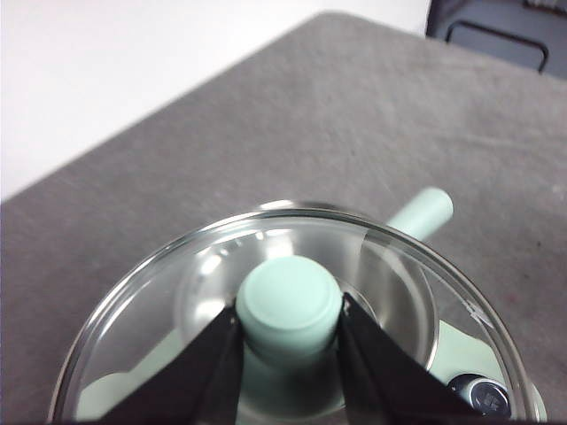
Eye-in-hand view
Query: distance from camera to the surface at (434, 167)?
Options: 67.6in | 121.3in | 21.0in | 37.7in
Result: 21.0in
Query: Of the two, the surface at (82, 239) and the surface at (258, 147), which is closest to the camera?
Options: the surface at (258, 147) | the surface at (82, 239)
Result: the surface at (82, 239)
Query: Is it the case that the surface at (262, 250) lies farther from the camera than the surface at (376, 398)?
Options: Yes | No
Result: Yes
Query: What distance separates the surface at (13, 204) from the camera?
Options: 19.1in | 69.0in | 36.3in
Result: 19.1in
Query: How far is the surface at (396, 196) from me, looking through this camera?
Options: 85.8in | 32.1in | 19.7in | 52.5in
Result: 19.7in
Query: how far is it the surface at (82, 239) to the surface at (258, 147)
Options: 2.5in | 19.4in | 9.7in | 4.9in
Result: 9.7in
